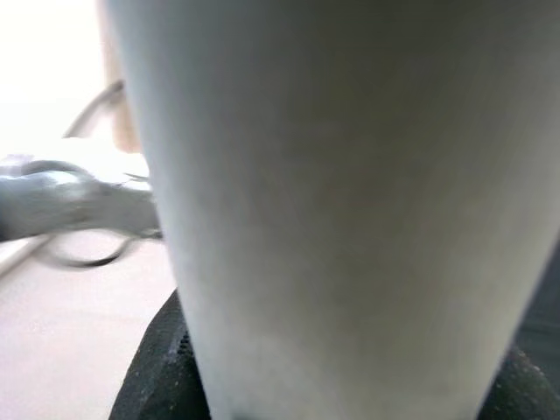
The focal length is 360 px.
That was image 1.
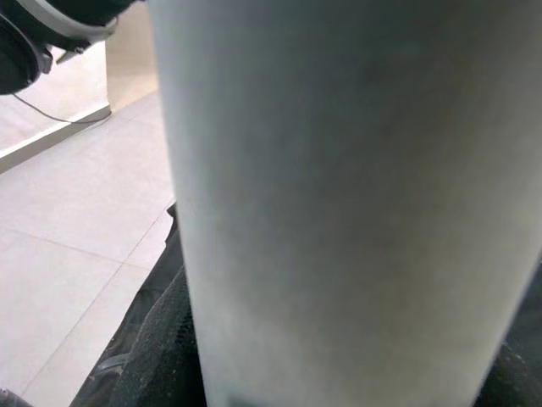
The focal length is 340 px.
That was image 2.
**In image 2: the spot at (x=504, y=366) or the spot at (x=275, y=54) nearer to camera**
spot at (x=275, y=54)

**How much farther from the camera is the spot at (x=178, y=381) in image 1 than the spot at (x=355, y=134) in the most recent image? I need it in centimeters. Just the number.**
2.1

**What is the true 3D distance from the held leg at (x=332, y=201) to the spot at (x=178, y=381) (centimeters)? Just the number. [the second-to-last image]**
4.4

